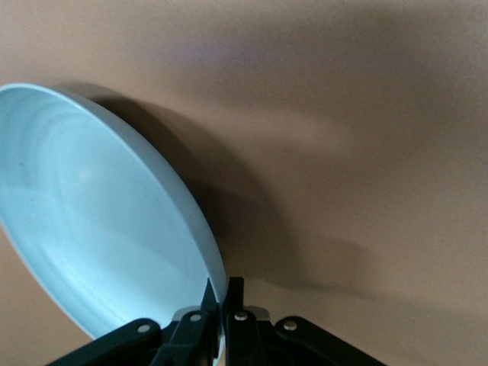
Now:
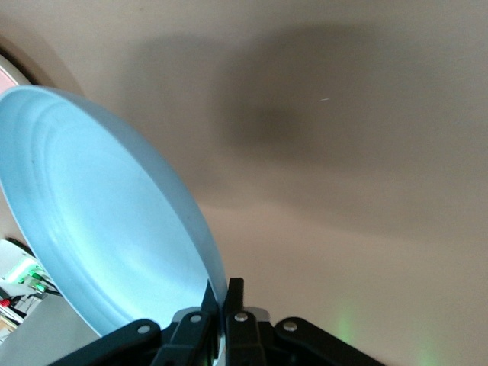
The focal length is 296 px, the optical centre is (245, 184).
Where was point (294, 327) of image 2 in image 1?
on the gripper
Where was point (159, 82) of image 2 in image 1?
out of view
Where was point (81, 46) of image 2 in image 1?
out of view
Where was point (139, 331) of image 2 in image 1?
on the gripper
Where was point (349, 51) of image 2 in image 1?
out of view
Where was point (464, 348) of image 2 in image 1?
out of view
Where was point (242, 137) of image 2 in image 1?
out of view
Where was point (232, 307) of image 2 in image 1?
on the gripper
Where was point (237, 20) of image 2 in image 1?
out of view
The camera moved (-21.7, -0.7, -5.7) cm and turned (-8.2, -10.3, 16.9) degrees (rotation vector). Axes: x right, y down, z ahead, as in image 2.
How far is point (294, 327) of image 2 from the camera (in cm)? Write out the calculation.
Match in image 1: it moves with the camera, so can't triangulate
Estimated depth: about 10.7 cm
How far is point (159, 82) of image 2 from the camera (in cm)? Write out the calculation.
Match in image 1: out of view, so can't triangulate
Estimated depth: about 30.2 cm
